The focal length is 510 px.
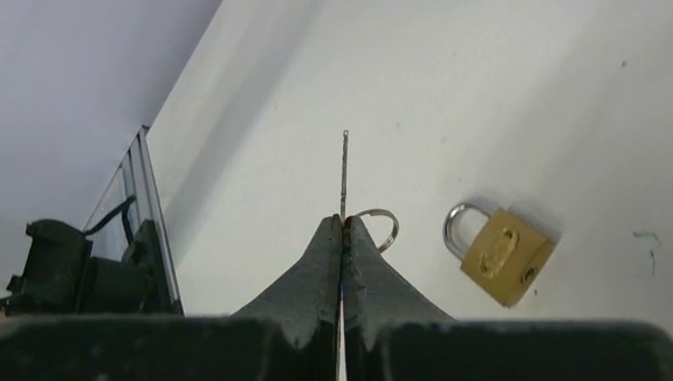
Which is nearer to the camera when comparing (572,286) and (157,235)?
(572,286)

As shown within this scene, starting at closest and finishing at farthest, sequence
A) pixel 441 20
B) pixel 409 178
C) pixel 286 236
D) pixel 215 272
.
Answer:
1. pixel 409 178
2. pixel 441 20
3. pixel 286 236
4. pixel 215 272

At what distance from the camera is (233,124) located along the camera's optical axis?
20.55 inches

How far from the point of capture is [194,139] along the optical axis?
1.937 ft

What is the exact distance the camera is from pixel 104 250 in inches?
27.99

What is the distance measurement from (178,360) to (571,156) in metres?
0.236

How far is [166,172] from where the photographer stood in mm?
623

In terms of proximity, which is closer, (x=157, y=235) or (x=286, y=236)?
(x=286, y=236)

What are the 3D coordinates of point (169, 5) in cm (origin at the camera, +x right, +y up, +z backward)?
(-22.6, 25.1, -67.7)

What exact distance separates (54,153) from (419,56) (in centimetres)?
61.5

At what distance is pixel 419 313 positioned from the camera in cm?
7.9

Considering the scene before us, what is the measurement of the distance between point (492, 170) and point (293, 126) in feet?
0.687

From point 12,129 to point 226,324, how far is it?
79.5cm

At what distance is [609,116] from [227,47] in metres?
0.473

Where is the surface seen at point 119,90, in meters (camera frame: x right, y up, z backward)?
(-0.308, 0.143, -0.719)

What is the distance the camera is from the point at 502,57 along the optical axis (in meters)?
0.283

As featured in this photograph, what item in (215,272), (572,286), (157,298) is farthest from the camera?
(157,298)

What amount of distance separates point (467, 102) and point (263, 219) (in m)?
0.203

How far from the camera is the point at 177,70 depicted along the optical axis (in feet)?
2.405

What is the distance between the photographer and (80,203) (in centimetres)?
79.8

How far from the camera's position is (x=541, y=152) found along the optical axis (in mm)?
247

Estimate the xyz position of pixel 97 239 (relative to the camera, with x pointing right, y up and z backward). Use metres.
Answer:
(-0.347, -0.070, -0.745)
